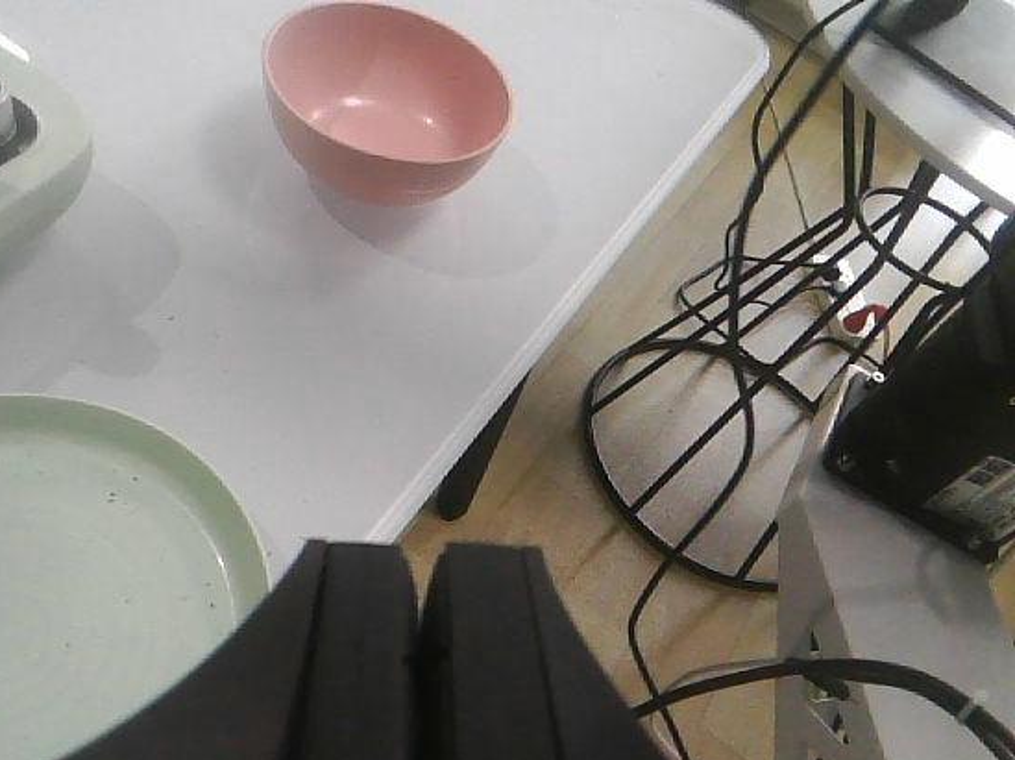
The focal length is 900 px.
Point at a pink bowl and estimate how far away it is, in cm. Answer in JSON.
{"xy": [389, 102], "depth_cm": 52.6}
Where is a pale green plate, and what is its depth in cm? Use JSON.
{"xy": [43, 559], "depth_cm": 33.8}
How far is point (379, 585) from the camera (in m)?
0.10
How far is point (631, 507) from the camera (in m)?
1.39
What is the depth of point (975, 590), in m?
0.44
